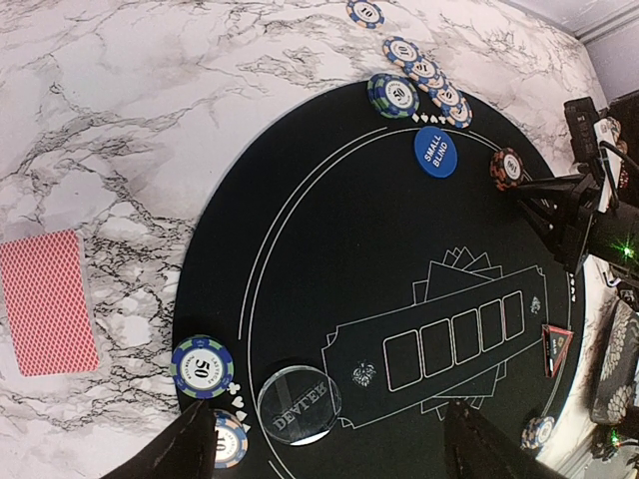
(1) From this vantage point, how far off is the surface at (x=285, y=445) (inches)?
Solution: 8.7 inches
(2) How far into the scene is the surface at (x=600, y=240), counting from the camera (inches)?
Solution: 8.8 inches
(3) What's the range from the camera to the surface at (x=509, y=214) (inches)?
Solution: 12.4 inches
